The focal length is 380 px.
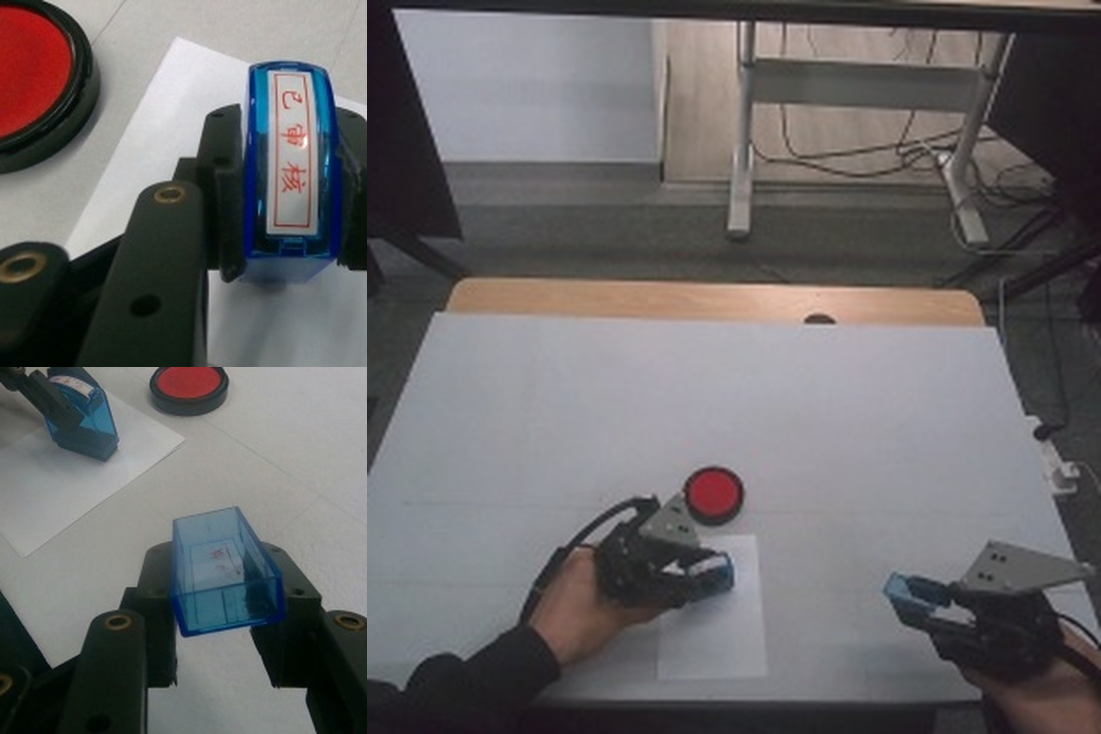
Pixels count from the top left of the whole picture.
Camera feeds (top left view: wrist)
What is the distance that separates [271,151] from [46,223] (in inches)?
3.16

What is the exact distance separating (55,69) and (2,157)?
35 mm

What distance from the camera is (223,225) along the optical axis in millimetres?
89

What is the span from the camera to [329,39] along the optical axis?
0.151 m

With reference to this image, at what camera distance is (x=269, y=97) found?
0.098 metres

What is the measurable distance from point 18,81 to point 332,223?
0.114m

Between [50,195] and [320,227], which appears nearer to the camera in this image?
[320,227]

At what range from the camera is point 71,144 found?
0.473 feet

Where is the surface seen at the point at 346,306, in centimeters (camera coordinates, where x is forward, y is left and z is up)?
(11.5, -5.2, -3.9)

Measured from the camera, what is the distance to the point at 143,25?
0.160 meters

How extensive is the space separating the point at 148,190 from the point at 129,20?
105mm

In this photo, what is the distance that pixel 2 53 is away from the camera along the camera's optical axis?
0.478ft

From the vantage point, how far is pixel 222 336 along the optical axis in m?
0.116

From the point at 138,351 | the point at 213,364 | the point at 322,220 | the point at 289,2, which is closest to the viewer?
the point at 138,351

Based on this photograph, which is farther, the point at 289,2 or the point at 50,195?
the point at 289,2

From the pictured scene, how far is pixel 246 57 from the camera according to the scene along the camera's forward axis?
15.1 cm

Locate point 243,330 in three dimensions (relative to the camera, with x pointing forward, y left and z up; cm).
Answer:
(11.6, -1.8, -4.5)

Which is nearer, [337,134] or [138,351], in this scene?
[138,351]

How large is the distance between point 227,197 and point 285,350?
58 mm

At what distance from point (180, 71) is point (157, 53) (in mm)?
12

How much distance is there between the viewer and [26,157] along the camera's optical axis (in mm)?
137

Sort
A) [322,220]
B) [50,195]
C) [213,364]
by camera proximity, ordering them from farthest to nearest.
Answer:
[50,195]
[213,364]
[322,220]

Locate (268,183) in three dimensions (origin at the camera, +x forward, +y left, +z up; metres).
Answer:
(0.092, -0.021, 0.000)
